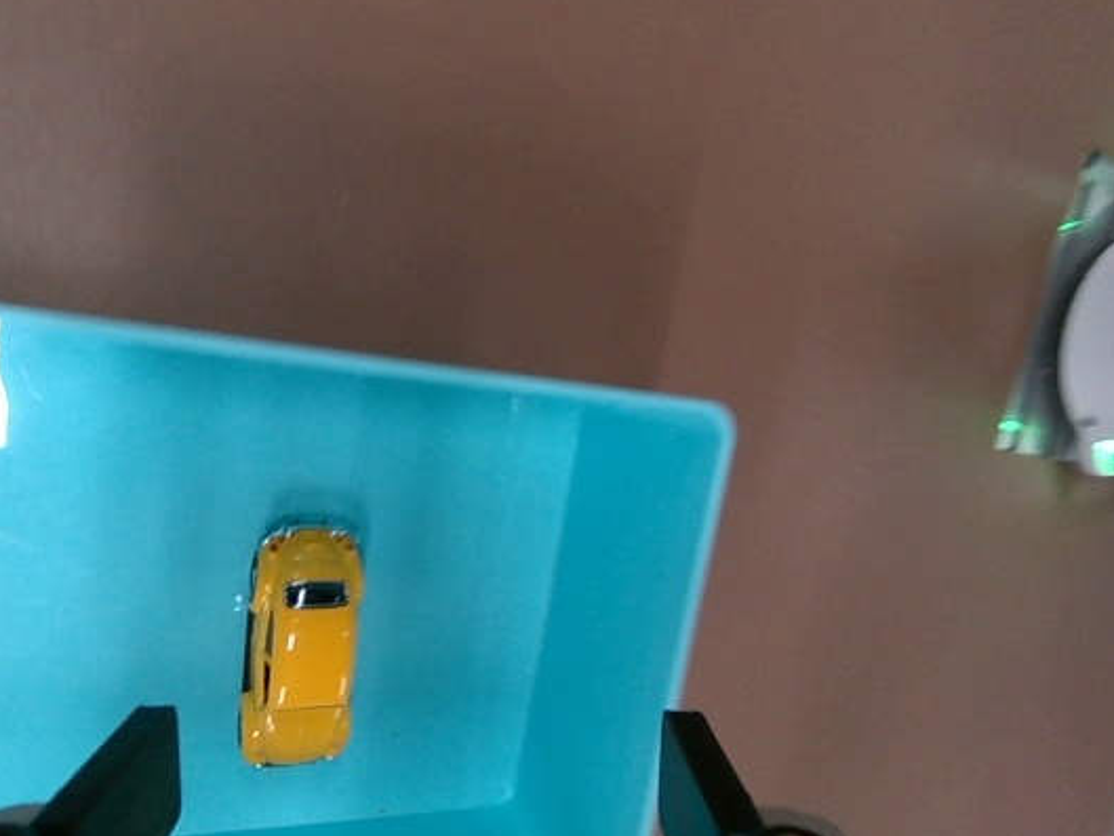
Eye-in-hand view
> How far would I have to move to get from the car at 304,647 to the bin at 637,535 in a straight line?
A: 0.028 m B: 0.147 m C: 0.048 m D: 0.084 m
B
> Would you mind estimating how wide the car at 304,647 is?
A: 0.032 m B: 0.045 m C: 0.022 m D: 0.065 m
B
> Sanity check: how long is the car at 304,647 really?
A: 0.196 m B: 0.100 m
B
